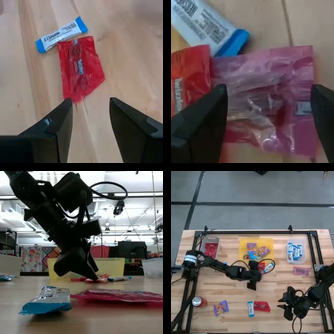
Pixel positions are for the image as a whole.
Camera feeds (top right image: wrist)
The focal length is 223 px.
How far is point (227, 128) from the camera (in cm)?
13.0
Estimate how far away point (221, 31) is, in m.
0.142
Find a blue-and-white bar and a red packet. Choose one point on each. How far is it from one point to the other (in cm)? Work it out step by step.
Blue-and-white bar: at (200, 16), depth ≈ 15.2 cm
Red packet: at (176, 90), depth ≈ 13.9 cm
Gap in the image plane ≈ 5.0 cm
Depth gap = 15.2 - 13.9 = 1.3 cm
Distance = sqrt(gap in the image plane^2 + depth gap^2) = sqrt(5.0^2 + 1.3^2) = 5.2 cm
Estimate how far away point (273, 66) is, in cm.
12.2
